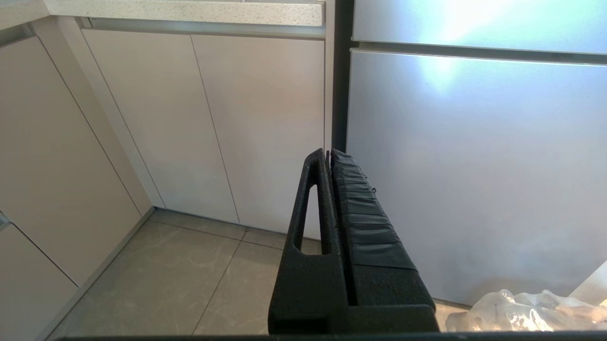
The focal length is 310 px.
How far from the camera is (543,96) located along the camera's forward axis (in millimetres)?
520

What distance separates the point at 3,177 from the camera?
0.718 meters

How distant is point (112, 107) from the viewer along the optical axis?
91.0 cm

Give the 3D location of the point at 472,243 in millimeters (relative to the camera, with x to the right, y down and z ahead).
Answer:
(429, 182, 769)

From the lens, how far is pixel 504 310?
772 millimetres

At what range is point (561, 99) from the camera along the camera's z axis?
515 mm

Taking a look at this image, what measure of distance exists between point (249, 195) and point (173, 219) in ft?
1.461

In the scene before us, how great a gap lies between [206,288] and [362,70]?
86.3 centimetres

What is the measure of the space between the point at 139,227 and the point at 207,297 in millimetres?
399

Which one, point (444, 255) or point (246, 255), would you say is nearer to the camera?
point (444, 255)

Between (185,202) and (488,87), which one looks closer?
(488,87)

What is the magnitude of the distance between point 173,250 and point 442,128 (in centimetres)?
100.8

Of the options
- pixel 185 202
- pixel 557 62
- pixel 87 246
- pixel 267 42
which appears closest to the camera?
pixel 557 62

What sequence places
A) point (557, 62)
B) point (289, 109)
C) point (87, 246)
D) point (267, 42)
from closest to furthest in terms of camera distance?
point (557, 62) → point (267, 42) → point (289, 109) → point (87, 246)

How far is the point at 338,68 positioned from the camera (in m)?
0.678

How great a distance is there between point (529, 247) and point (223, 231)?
0.989 m

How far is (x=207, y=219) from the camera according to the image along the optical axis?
1242 millimetres

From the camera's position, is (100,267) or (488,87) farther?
(100,267)

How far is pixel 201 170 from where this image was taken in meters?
0.988

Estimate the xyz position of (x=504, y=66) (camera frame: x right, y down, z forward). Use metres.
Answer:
(0.340, -0.180, 0.507)

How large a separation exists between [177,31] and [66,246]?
704 mm

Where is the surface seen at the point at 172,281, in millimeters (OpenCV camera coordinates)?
(-457, 379, 1047)

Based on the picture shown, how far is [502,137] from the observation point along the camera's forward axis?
0.581 m
